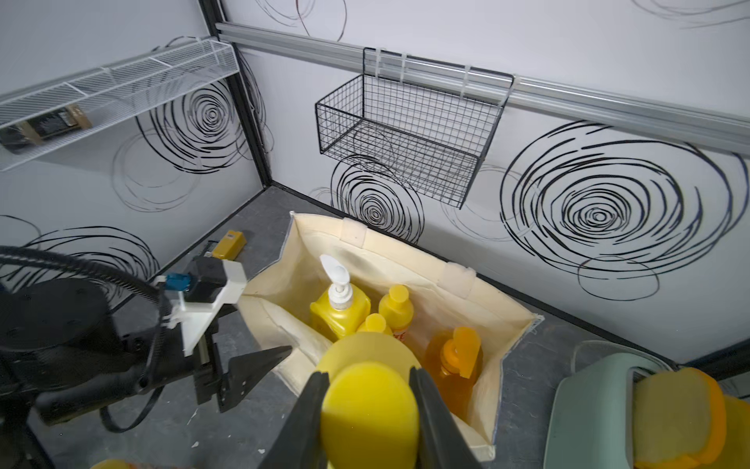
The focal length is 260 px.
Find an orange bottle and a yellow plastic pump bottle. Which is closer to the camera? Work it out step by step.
Orange bottle: pixel (451, 364), depth: about 32.0 cm
Yellow plastic pump bottle: pixel (340, 310), depth: about 37.0 cm
Depths: 32.0 < 37.0
Closer: orange bottle
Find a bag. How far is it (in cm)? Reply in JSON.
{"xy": [454, 300], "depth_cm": 34.9}
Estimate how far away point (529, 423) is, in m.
0.475
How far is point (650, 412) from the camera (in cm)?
33.9
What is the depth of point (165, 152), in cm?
65.0
